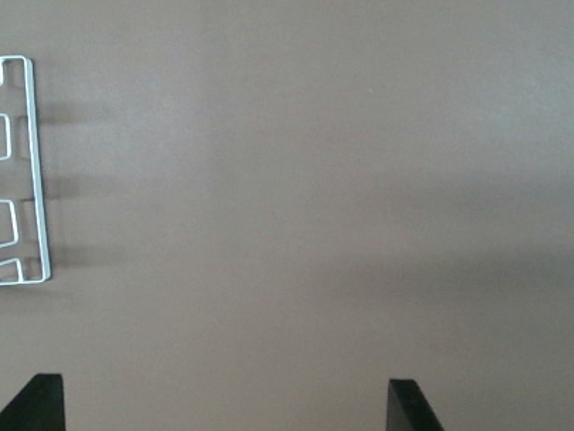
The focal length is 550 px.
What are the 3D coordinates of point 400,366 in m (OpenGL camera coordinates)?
(0.116, -0.154, -0.572)

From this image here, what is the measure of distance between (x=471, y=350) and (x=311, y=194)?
229mm

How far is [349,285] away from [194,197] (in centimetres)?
18.0

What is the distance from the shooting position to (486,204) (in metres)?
0.56

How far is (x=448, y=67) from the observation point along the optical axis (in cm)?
54.0

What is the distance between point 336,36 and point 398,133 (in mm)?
114

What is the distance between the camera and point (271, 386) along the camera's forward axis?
573 mm

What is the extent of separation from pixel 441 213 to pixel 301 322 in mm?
179

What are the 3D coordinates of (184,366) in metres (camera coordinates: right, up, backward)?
(-0.106, -0.156, -0.569)

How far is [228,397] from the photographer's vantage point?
0.57 m

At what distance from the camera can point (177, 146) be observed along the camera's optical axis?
21.45 inches

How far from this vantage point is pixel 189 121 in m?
0.54

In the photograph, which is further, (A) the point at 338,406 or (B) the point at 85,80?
(A) the point at 338,406

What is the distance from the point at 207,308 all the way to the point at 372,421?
0.21 metres

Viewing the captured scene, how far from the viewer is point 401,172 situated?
1.807 feet

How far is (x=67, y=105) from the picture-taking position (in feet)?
1.77

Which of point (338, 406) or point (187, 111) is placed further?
point (338, 406)

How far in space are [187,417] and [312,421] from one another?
130 millimetres

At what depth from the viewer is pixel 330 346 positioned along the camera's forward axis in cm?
56.9

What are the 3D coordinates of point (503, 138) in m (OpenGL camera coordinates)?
(0.213, 0.076, -0.548)
